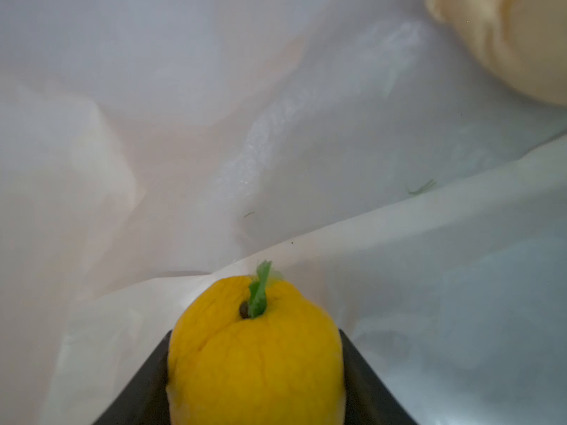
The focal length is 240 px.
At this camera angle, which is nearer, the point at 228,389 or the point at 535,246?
the point at 228,389

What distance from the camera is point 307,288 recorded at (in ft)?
0.42

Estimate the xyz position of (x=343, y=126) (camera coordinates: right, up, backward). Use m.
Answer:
(0.027, 0.037, -0.112)

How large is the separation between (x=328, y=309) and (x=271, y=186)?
6.6cm

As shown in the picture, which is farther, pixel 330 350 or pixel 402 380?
pixel 402 380

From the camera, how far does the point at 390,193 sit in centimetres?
10.6

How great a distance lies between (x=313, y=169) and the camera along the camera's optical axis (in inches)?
4.76

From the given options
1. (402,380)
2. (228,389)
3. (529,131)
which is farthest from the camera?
(402,380)

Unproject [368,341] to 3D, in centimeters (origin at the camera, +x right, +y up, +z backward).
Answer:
(3.8, -5.5, -11.6)

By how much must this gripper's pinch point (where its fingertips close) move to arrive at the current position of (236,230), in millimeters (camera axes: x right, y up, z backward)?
(-18, 37, -53)

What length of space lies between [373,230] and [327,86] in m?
0.07

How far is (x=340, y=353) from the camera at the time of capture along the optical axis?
8.1cm

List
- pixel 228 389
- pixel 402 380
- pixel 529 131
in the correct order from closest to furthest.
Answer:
pixel 228 389 < pixel 529 131 < pixel 402 380

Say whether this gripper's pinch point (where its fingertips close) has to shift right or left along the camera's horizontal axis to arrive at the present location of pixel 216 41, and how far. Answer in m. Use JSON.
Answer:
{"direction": "left", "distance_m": 0.031}

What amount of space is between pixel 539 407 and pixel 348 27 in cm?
14.9

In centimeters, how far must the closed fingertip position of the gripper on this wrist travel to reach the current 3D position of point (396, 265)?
6.6

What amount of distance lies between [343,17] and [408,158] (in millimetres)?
66

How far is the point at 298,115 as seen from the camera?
122 millimetres

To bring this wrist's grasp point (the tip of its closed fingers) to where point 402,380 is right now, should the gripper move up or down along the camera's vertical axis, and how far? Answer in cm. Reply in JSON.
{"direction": "down", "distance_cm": 1.9}

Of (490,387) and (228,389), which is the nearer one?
(228,389)

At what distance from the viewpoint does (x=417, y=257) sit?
0.339 feet

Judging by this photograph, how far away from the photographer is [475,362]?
0.10 metres

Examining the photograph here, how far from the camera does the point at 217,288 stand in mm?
86

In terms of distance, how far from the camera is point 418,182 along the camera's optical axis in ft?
0.33

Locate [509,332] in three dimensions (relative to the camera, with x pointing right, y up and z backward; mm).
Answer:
(77, -38, -93)

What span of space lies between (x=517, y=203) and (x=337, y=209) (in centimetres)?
5.9

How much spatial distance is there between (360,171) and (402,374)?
0.08m
